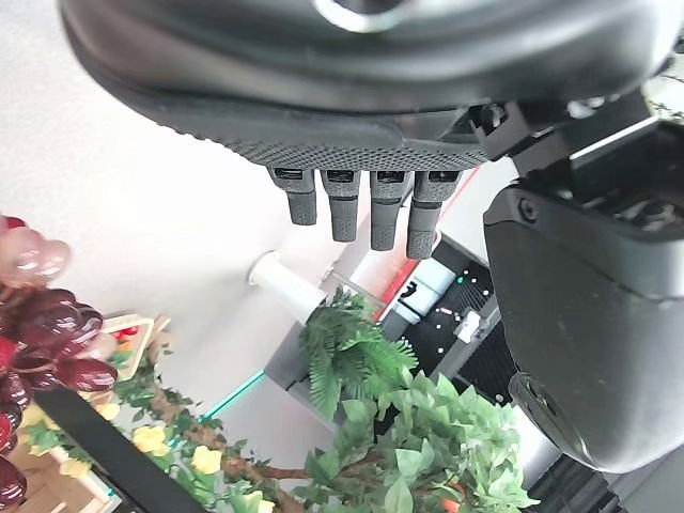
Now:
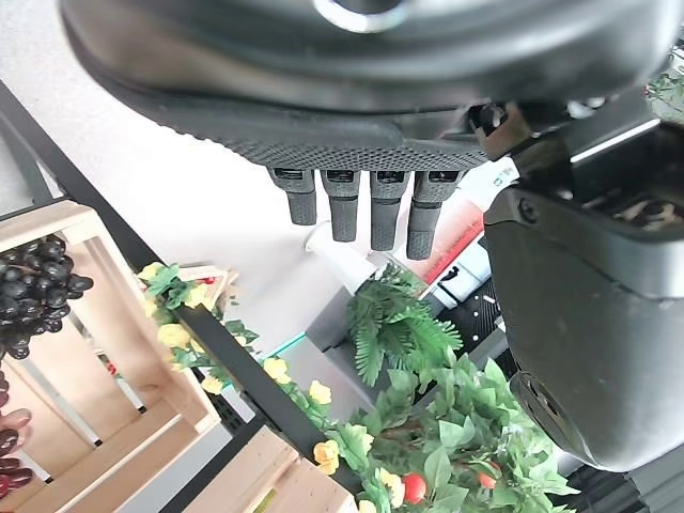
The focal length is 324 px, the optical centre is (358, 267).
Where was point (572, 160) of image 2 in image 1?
on the gripper
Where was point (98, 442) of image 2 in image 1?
out of view
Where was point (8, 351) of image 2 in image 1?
out of view
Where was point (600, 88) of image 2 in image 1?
on the gripper
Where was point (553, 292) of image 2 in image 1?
on the gripper
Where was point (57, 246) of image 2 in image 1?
out of view
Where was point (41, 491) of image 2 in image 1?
out of view
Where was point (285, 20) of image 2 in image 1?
on the gripper
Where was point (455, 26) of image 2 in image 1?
on the gripper
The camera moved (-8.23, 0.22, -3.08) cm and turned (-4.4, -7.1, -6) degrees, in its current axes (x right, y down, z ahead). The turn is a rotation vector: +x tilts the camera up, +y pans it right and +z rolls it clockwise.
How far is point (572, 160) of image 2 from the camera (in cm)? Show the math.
Match in image 1: it moves with the camera, so can't triangulate
Depth by eye ≈ 5.3 cm
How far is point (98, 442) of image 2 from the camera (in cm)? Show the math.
Match in image 1: out of view, so can't triangulate
Depth by eye ≈ 49.6 cm
